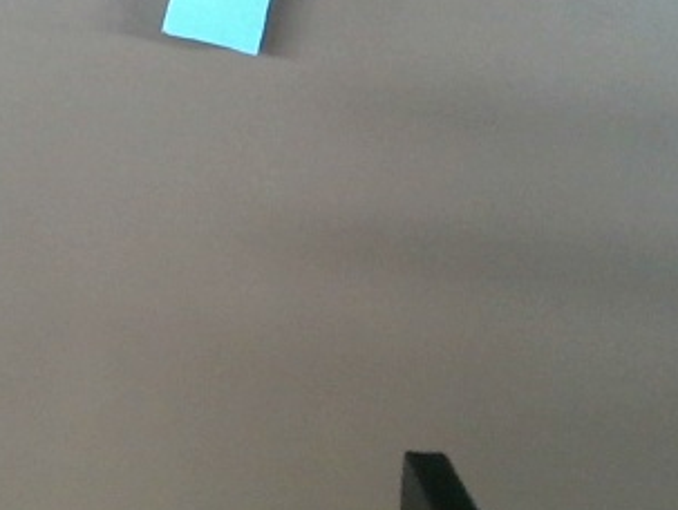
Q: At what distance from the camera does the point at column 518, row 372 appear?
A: Its depth is about 0.670 m.
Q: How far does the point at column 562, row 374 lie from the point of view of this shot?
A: Depth: 0.675 m.
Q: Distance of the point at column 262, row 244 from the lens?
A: 0.618 m.
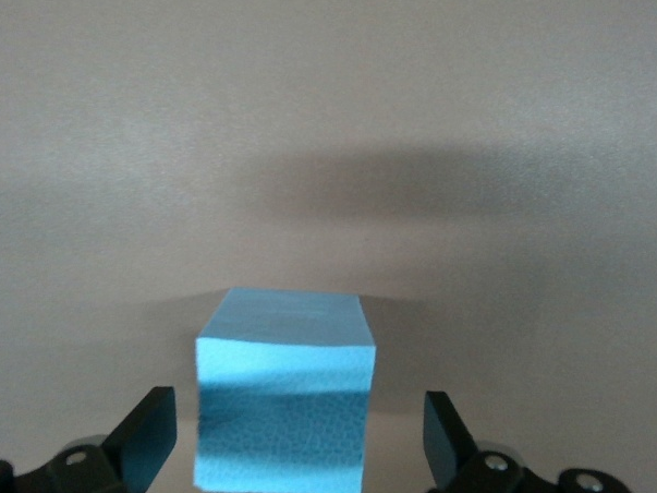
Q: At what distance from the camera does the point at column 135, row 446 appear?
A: Its depth is about 0.117 m.
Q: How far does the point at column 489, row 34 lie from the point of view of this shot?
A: Depth: 0.181 m.
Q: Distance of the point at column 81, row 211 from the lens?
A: 0.186 m.
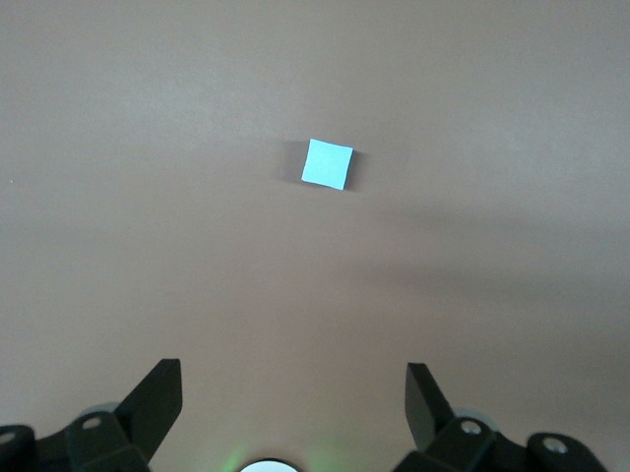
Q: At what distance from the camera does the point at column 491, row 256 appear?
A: Its depth is about 0.609 m.
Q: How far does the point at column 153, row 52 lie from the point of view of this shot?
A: Depth: 0.561 m.
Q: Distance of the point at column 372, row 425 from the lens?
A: 0.672 m.
